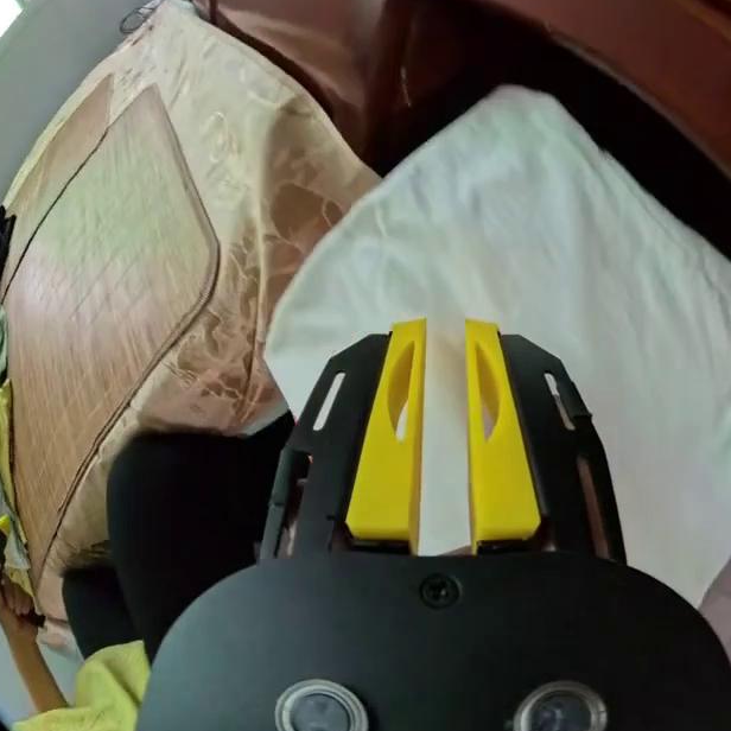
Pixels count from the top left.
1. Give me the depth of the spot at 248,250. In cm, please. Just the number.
31.9
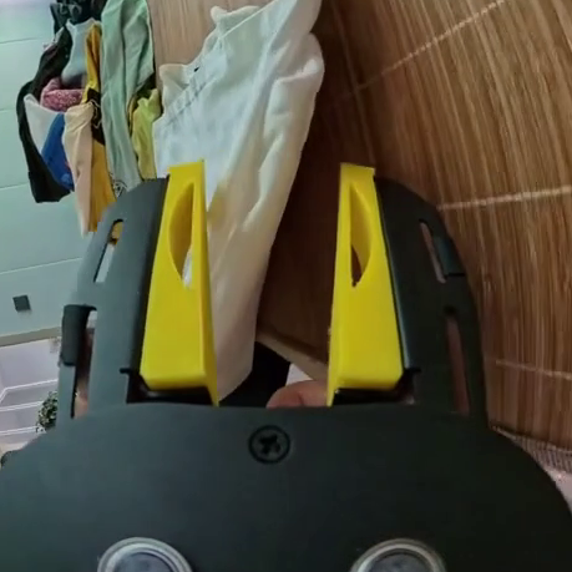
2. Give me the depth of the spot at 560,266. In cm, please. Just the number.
9.9
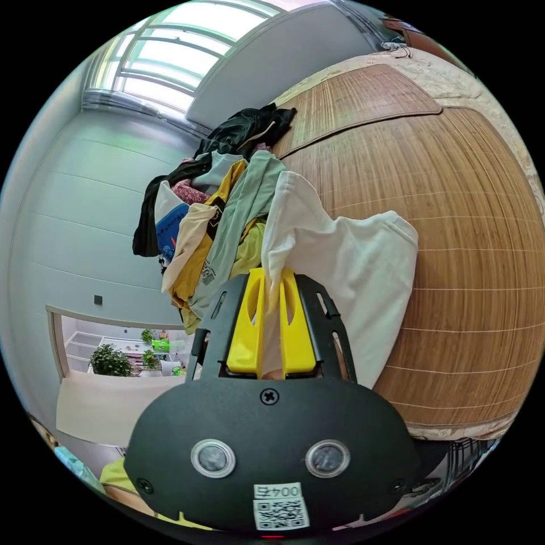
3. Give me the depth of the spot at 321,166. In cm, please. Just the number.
35.1
